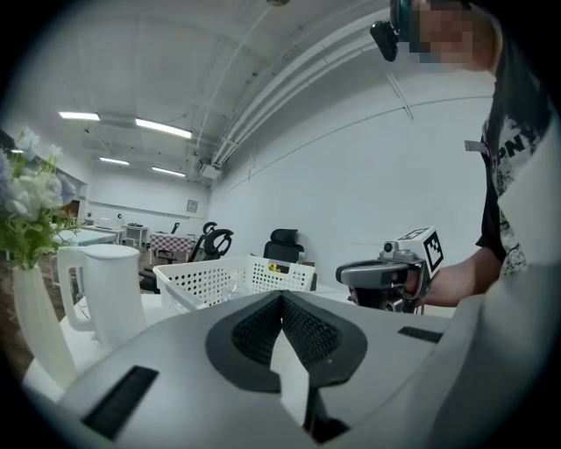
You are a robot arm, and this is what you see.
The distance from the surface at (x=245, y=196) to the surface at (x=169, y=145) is 11.6ft.
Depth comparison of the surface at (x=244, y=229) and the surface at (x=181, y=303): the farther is the surface at (x=244, y=229).
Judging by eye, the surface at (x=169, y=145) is 10.2ft from the camera.
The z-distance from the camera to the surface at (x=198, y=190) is 17.5ft.
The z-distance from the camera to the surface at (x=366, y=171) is 3.0ft.
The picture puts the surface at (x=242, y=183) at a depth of 9.0ft.
